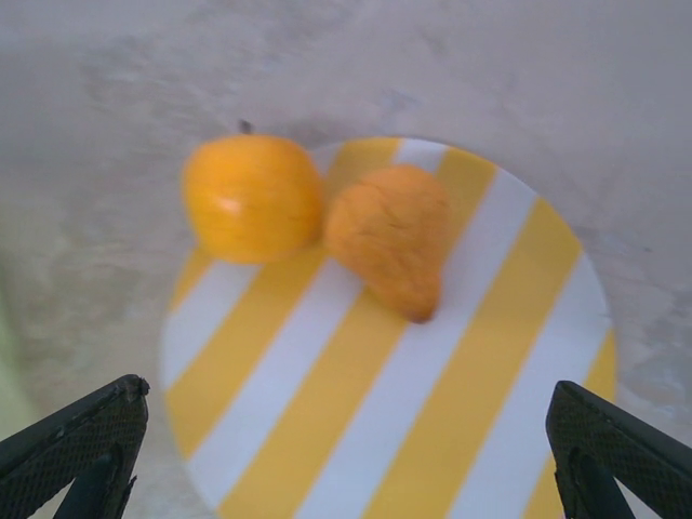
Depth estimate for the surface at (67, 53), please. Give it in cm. Approximately 38.7 centimeters.
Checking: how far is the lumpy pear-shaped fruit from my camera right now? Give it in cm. It's about 21.0 centimeters away.
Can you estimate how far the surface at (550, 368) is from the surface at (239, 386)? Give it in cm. Straight line: 17.3 centimeters.
